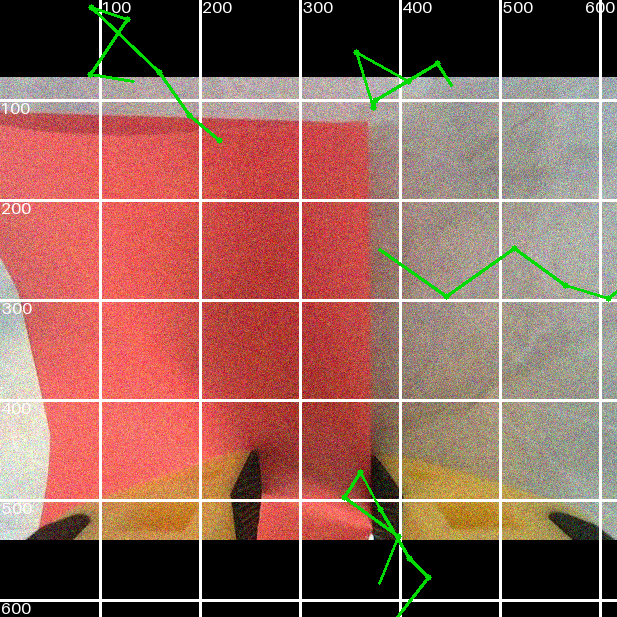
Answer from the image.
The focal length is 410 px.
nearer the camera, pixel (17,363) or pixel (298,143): pixel (298,143)
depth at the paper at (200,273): 83 mm
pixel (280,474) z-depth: 95 mm
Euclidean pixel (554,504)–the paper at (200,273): 75 mm
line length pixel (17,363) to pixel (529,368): 126 mm
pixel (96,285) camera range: 93 mm
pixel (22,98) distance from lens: 84 mm
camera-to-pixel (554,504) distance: 64 mm
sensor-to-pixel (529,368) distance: 72 mm
